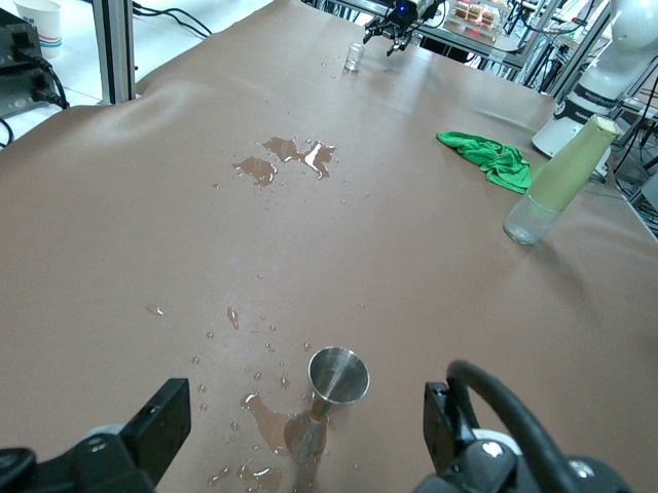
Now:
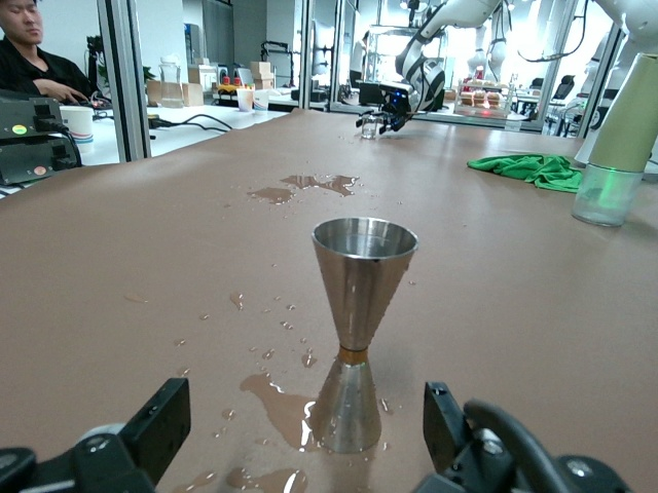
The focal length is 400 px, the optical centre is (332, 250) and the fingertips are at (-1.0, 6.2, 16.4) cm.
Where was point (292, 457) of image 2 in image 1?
[272, 459]
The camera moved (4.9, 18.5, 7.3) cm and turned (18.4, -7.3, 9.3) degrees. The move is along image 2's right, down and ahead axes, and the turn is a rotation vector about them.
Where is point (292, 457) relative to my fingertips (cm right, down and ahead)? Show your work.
Same point in image 1: (272, 459)
Lens distortion: small
Without the rotation = (272, 459) rotated by (-18.4, 7.3, -9.3) degrees = (370, 666)
Parallax in y = 666 − 457 = 209 px
Pixels from centre = 666 − 250 = 416 px
Depth = (focal length × move down − pixels from centre × move ahead) ÷ parallax = (400 × 18.5 − 416 × 7.3) ÷ 209 = (7400 − 3036.8) ÷ 209 = 4363.2 ÷ 209 = 20.9 cm
Right of the camera = (x − centre x) × depth ÷ focal length = (292 − 332) × 20.9 ÷ 400 = -2.1 cm
Down from the camera = (y − centre y) × depth ÷ focal length = (457 − 250) × 20.9 ÷ 400 = 10.8 cm
From the fingertips = (right, down, depth) − fingertips = (-2.1, 10.8, 20.9) − (-1.0, 6.2, 16.4) = (-1.1, 4.6, 4.5) cm
Would closing now pinch that exact spot? no
